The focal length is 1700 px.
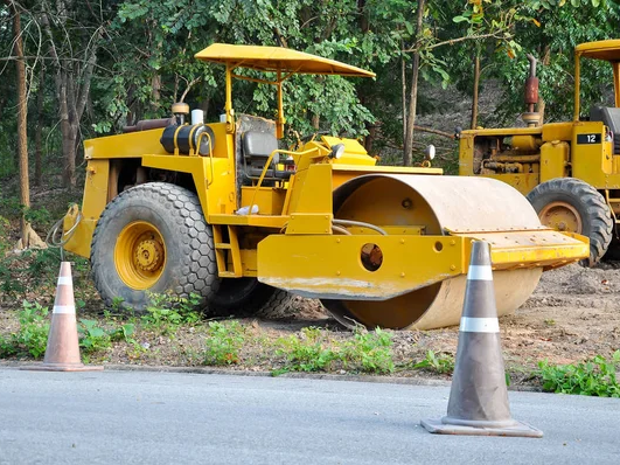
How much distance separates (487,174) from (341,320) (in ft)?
41.7

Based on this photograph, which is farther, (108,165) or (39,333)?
(108,165)

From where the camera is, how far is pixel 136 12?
2463 cm

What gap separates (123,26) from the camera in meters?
30.1

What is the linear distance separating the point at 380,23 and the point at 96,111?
18.9 meters

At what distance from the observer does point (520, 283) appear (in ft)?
53.4

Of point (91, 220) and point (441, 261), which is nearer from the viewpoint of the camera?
point (441, 261)

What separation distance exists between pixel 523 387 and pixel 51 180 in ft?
134

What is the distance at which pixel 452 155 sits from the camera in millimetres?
40317

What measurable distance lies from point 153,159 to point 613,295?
5748 mm

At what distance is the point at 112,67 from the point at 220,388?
19.2m

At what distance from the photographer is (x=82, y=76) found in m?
34.4

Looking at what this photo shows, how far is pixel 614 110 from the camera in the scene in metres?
26.0

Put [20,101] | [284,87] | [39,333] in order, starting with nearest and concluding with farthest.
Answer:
1. [39,333]
2. [284,87]
3. [20,101]

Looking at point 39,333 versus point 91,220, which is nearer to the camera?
point 39,333

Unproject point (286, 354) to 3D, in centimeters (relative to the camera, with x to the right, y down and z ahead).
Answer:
(-18, 95, 1321)

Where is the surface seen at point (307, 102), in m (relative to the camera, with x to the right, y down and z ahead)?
(-0.04, -2.02, 26.32)

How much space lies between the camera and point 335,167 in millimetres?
15751

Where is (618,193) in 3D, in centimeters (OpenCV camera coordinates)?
(466, -59, 2567)

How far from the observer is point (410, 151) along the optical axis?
30.2 m

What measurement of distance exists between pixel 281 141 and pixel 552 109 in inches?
614

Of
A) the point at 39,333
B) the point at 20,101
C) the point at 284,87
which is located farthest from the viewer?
the point at 20,101

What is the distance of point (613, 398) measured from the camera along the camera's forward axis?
1086 cm
